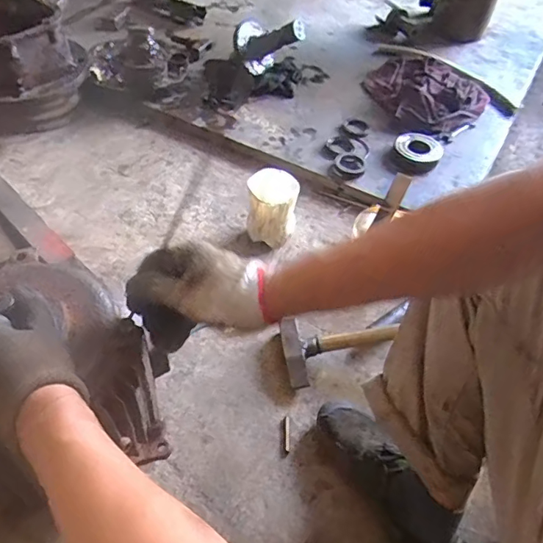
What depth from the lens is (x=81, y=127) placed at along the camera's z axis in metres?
1.157

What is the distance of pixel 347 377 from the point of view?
0.803 metres

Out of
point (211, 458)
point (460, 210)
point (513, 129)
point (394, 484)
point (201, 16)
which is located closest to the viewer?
point (460, 210)

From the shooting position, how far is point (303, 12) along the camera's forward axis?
1.616 m

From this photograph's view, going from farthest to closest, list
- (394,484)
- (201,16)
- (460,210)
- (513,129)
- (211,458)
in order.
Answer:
(201,16)
(513,129)
(211,458)
(394,484)
(460,210)

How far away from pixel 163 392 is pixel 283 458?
21.2 centimetres

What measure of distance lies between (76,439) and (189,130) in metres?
0.970

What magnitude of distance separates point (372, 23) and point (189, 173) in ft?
2.807

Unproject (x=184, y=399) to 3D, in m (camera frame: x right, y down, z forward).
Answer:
(-0.136, 0.201, 0.751)

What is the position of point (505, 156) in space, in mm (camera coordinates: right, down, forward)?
(557, -273, 1229)

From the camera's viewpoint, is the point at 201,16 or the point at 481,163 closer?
the point at 481,163

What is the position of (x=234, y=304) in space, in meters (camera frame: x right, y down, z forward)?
(-0.031, 0.028, 0.411)

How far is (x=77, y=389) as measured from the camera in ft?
1.209

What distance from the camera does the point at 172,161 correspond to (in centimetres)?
111.4

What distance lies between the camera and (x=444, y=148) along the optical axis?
1.153 metres

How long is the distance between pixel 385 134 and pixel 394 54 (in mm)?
377

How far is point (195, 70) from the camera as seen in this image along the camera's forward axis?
4.248 feet

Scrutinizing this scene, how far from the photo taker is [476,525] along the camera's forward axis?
66.7 centimetres

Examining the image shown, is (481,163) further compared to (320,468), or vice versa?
(481,163)

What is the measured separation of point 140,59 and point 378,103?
578 millimetres

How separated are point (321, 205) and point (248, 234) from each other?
0.655 ft

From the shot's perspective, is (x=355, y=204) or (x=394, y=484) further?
(x=355, y=204)

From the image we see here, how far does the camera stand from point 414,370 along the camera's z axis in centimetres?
56.8
